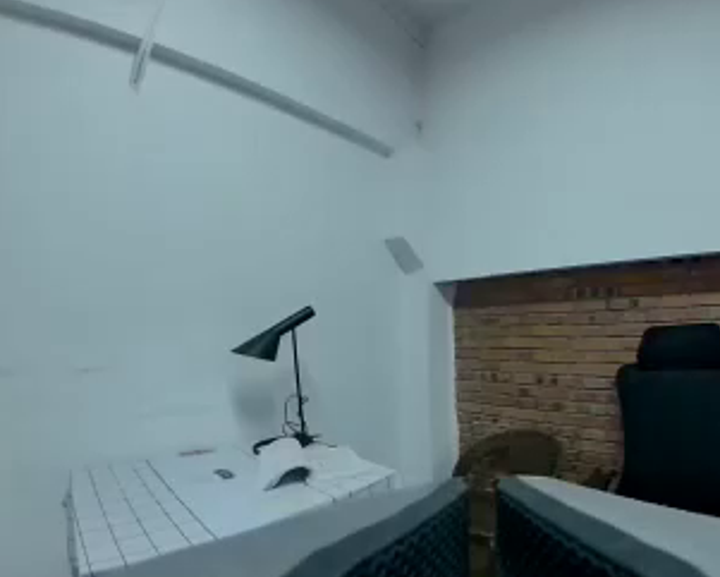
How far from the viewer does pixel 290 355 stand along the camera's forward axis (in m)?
1.55

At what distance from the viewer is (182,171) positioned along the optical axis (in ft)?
4.35

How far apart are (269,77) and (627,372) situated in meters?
1.93

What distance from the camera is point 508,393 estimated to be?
5.493 feet

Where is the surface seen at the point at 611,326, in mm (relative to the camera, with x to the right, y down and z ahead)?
(1072, 165, 1299)

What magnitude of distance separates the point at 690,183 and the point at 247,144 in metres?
1.78

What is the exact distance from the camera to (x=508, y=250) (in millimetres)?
1579

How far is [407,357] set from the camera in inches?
76.24

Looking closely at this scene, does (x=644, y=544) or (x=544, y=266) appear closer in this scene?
(x=644, y=544)

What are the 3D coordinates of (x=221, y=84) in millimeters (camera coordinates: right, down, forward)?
(-601, -816, 1419)

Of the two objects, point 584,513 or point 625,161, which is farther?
point 625,161

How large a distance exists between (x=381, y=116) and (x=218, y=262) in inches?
46.02

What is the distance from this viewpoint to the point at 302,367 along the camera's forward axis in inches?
62.27

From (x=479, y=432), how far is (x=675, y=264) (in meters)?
1.31

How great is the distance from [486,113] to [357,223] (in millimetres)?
904

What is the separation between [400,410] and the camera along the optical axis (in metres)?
1.92

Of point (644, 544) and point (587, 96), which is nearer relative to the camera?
point (644, 544)

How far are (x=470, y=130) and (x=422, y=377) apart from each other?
4.473ft

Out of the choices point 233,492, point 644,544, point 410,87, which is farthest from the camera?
point 410,87

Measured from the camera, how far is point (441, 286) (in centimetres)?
197.6

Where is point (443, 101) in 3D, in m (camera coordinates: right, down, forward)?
(0.446, -1.120, 1.988)

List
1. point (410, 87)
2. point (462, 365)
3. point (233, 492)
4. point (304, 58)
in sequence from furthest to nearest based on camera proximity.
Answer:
point (410, 87) > point (462, 365) > point (304, 58) > point (233, 492)

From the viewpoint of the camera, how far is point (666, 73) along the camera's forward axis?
3.394 feet
